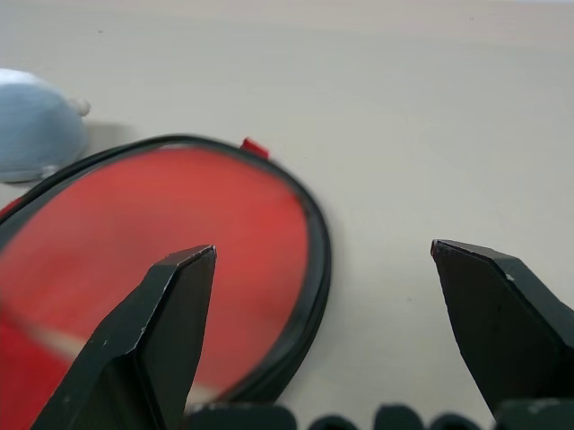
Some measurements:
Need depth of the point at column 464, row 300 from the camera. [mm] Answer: Approximately 86 mm
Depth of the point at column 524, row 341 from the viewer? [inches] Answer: Approximately 2.6 in
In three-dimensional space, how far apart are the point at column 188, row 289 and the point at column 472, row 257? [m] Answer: Approximately 0.067 m
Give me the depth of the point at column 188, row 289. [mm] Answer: Approximately 80 mm
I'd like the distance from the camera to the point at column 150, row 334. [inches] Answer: Approximately 2.4 in
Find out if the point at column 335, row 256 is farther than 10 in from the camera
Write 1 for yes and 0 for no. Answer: 0
